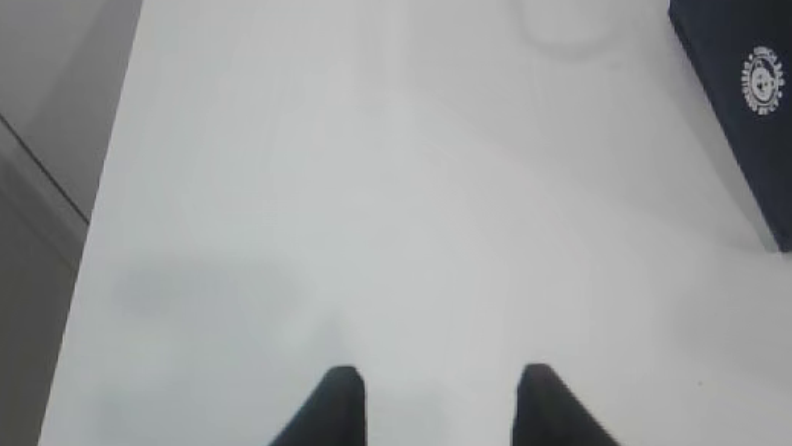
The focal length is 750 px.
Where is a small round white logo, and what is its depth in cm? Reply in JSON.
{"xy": [762, 80], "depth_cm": 38.8}
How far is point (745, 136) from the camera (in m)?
0.418
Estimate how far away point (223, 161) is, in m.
0.500
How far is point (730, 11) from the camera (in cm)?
40.9
